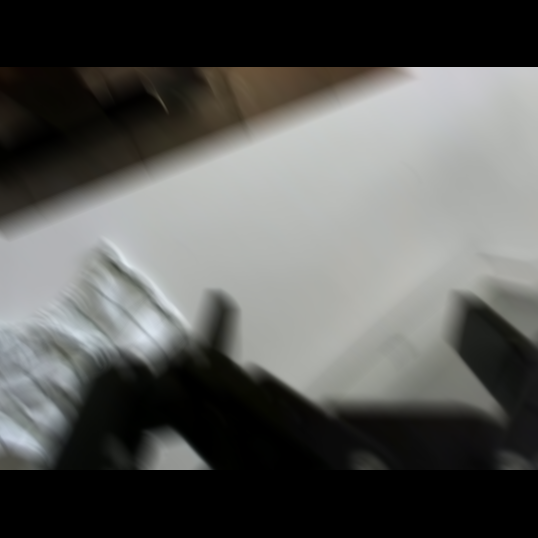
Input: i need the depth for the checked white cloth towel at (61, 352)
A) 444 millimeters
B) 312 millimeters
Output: A
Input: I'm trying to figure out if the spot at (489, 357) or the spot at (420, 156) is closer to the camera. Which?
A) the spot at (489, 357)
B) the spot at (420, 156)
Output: A
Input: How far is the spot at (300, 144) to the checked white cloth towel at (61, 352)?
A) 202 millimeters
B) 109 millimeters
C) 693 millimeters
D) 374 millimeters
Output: D
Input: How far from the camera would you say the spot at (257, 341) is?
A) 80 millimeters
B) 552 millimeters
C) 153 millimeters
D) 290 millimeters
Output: B
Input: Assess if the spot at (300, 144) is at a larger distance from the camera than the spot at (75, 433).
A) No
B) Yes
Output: B
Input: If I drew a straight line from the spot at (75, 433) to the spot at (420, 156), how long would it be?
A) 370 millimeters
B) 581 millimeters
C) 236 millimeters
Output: B
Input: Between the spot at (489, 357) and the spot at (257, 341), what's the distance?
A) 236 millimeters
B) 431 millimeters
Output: B
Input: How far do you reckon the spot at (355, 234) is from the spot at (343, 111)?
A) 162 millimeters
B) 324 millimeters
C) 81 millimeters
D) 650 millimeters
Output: A
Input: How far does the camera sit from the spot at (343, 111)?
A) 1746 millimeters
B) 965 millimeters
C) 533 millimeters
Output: C
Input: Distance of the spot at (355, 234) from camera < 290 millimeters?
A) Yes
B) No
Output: B
